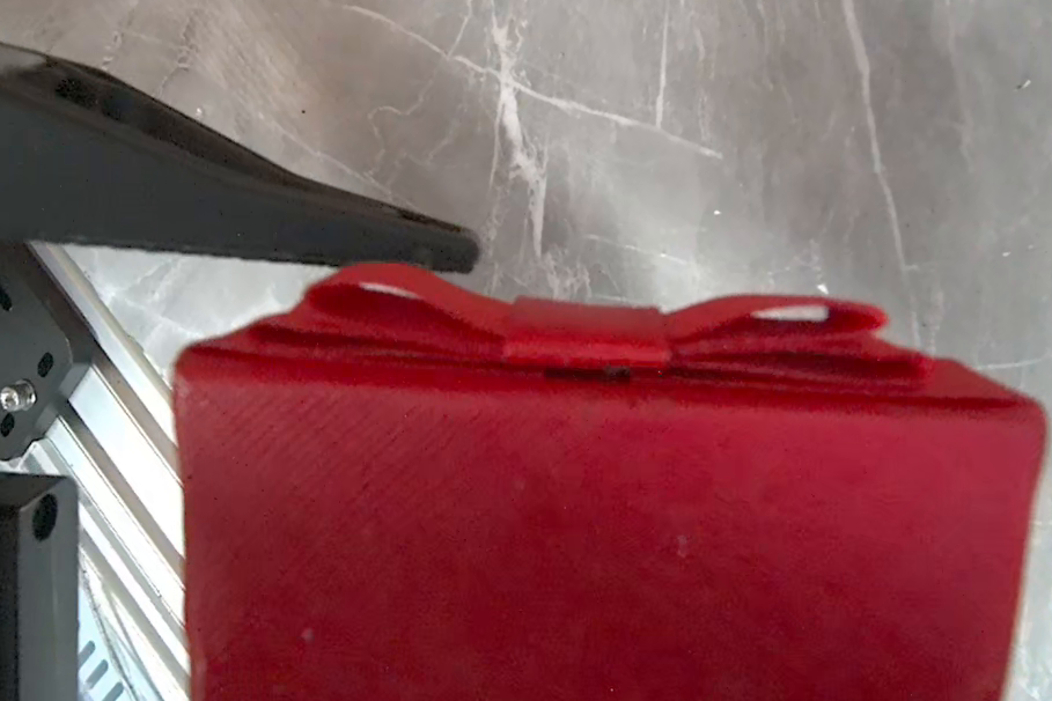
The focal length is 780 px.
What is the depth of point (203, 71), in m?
0.284
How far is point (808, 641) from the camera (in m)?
0.074
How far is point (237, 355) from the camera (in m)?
0.075
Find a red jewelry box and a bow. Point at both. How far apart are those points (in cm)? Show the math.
Red jewelry box: pixel (605, 565), depth ≈ 7.4 cm
Bow: pixel (382, 309), depth ≈ 7.7 cm
Difference in the image plane ≈ 3.1 cm
Depth difference = 7.7 - 7.4 = 0.3 cm
Distance = √(difference in the image plane² + depth difference²) = √(3.1² + 0.3²) = 3.1 cm
